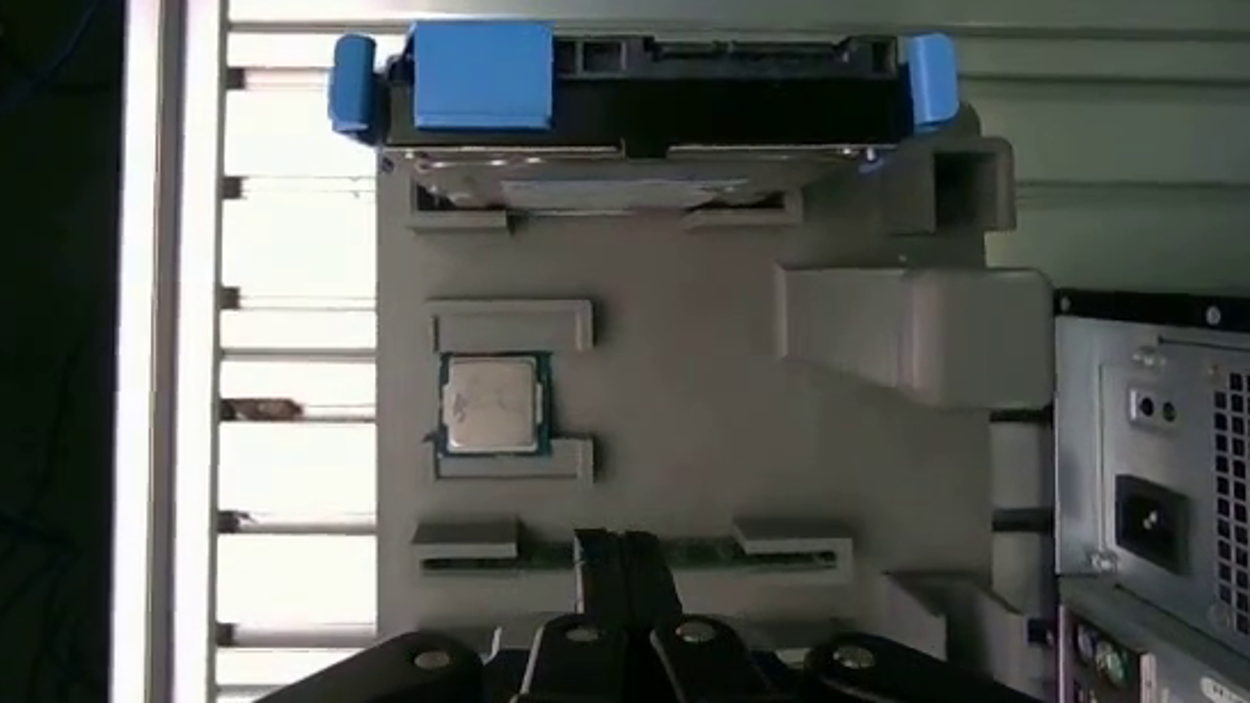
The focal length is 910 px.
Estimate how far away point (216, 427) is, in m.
0.323
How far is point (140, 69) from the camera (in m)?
0.325
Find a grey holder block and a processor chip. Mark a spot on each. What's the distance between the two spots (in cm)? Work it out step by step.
Grey holder block: at (461, 324), depth ~ 31.0 cm
Processor chip: at (491, 392), depth ~ 31.0 cm
Gap across the image ~ 2.6 cm
Depth gap = 31.0 - 31.0 = 0.0 cm
Straight-line distance = sqrt(gap across the image**2 + depth gap**2) = sqrt(2.6**2 + 0.0**2) = 2.6 cm
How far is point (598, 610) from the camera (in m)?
0.124
